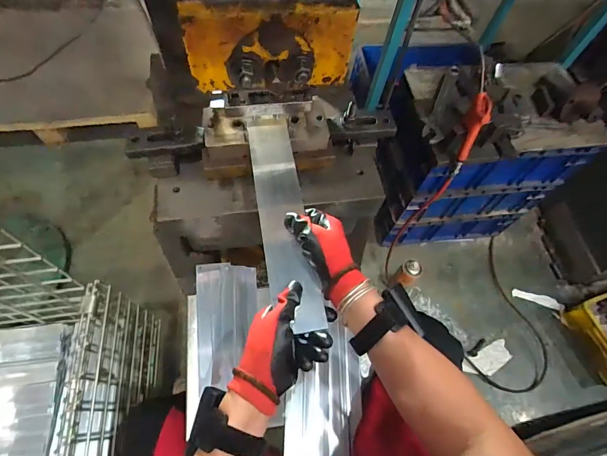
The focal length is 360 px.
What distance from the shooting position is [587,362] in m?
1.198

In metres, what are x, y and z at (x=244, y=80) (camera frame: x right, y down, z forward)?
(-0.061, -0.152, 0.375)

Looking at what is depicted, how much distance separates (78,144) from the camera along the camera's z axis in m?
1.398

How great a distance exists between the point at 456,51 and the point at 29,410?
64.95 inches

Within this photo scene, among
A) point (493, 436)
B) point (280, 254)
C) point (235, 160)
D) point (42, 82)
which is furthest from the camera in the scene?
point (42, 82)

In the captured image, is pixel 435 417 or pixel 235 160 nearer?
pixel 435 417

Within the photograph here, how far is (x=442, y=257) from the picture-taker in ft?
4.484

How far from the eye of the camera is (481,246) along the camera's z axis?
1418 millimetres

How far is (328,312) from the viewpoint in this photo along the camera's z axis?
44.3cm

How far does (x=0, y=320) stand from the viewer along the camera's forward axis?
2.587 feet

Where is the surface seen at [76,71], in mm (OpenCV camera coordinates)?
(-847, -583, 1353)

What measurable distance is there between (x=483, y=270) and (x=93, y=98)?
5.312 feet

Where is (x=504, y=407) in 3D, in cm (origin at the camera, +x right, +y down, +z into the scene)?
(63.9, 56.9, 115.5)

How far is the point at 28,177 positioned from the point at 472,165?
5.030ft

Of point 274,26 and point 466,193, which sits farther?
point 466,193

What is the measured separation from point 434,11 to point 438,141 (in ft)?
5.149

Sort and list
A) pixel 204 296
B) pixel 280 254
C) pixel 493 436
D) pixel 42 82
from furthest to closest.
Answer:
1. pixel 42 82
2. pixel 204 296
3. pixel 280 254
4. pixel 493 436

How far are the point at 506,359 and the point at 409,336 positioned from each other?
106.5 cm

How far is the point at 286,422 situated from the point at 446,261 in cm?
99.3

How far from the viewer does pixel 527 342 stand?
1228 mm

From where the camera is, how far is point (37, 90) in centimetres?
133.4

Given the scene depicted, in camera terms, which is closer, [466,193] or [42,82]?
[466,193]

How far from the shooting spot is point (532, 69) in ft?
3.610
